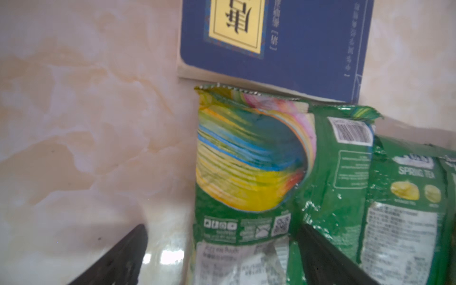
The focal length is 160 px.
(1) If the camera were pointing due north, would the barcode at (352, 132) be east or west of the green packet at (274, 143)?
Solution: east
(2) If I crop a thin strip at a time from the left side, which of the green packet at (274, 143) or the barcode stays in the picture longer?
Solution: the barcode
